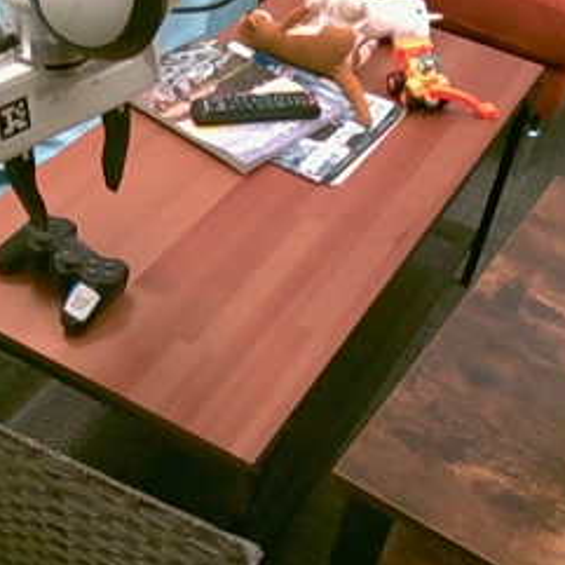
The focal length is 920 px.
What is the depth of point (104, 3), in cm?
59.2
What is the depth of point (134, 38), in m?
0.614
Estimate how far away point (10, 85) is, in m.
0.736
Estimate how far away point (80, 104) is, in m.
0.802
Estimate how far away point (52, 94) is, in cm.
77.4
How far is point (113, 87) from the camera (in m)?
0.821
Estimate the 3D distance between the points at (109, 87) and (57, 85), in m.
0.056
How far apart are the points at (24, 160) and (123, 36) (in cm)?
22.4
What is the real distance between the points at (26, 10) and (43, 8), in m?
0.111
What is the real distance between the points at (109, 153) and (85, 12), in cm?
28.8
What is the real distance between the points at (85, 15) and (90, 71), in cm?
20.0
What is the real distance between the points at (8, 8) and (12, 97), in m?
0.069
